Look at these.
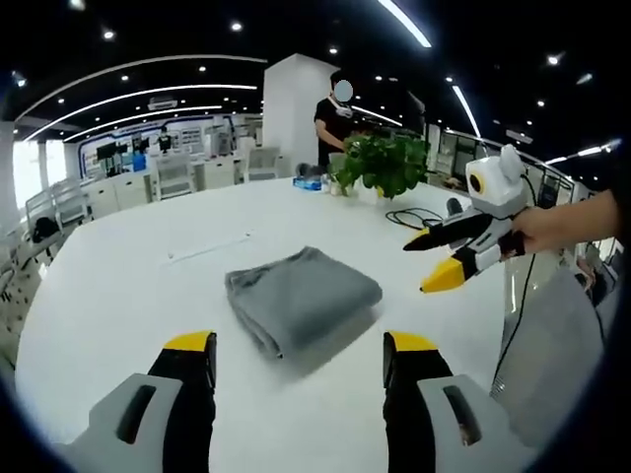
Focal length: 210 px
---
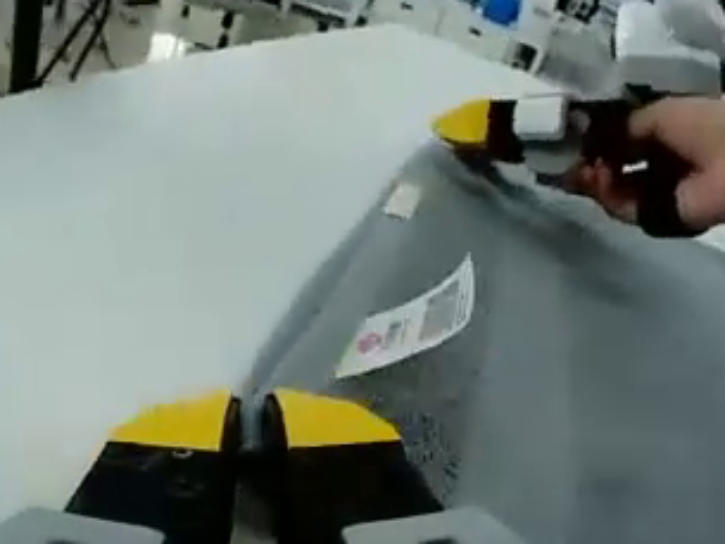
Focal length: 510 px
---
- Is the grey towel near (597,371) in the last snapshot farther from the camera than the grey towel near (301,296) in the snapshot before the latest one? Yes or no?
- no
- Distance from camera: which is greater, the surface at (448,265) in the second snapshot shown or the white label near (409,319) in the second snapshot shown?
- the surface at (448,265) in the second snapshot shown
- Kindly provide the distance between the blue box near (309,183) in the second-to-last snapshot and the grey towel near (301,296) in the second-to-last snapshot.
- 79.4 centimetres
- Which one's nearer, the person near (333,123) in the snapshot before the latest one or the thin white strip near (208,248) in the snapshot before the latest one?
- the thin white strip
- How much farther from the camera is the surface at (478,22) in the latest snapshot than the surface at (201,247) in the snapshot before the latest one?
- 207.4 centimetres
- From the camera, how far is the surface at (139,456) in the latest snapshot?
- 8.3 centimetres
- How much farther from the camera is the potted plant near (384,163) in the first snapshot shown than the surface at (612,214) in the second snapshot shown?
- 41.1 centimetres
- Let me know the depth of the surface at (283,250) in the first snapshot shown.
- 45.9 centimetres
